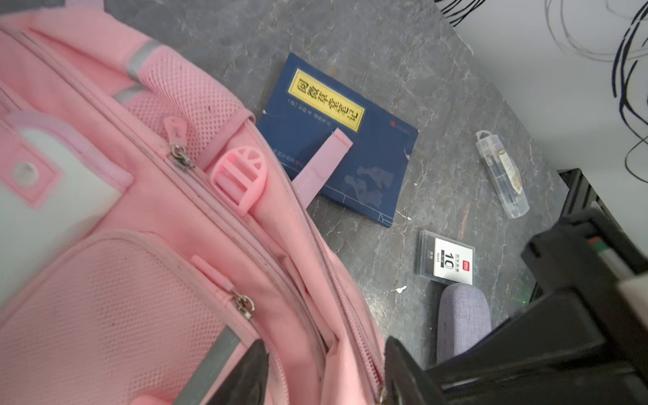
How long would a straight line from point column 108, row 84 to point column 613, row 93 be?
A: 22 centimeters
B: 68 centimeters
C: 38 centimeters
D: 122 centimeters
Answer: B
Is the gap between the camera and the blue book at column 374, row 157 smaller than 20 centimeters?
A: Yes
B: No
Answer: B
In this picture, how far from the camera is point column 292, row 7?
A: 71 centimeters
B: 33 centimeters
Answer: B
does point column 613, row 93 sit further than 19 centimeters away from the lens
A: Yes
B: No
Answer: A
Is point column 501, row 73 out past 100 centimeters from the camera?
A: No
B: Yes
Answer: A
